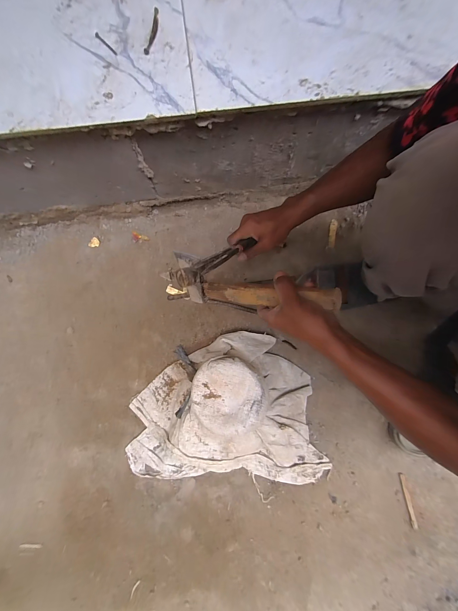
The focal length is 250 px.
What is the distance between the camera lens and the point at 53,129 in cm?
36.7

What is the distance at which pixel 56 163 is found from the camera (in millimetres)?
446

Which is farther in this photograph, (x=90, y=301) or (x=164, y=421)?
(x=90, y=301)

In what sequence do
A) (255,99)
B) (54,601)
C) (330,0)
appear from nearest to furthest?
(255,99)
(330,0)
(54,601)

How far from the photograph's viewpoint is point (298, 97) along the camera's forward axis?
1.257 feet

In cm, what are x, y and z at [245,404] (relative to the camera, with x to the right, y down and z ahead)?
(2.7, 16.4, 40.8)

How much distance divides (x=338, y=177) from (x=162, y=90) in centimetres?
30.6

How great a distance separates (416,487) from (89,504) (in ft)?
2.210

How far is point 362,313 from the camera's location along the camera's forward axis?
59.6cm

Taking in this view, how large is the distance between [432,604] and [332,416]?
0.381 meters

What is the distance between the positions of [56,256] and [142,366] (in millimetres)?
341

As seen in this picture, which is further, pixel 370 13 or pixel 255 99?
pixel 370 13

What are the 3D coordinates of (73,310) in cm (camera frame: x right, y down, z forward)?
(-36.3, 1.1, 57.1)

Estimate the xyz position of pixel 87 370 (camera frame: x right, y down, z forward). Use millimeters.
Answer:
(-319, 147, 552)

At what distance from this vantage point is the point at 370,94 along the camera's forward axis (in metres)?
0.387

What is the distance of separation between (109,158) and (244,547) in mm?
798

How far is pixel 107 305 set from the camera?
57.4 centimetres

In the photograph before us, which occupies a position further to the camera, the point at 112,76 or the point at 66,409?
the point at 66,409

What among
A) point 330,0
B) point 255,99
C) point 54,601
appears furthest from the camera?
point 54,601

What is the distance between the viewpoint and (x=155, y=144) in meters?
0.439

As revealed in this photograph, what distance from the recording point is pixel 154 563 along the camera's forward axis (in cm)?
47.9

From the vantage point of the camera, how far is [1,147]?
39.9cm

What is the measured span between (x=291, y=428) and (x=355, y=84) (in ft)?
2.010
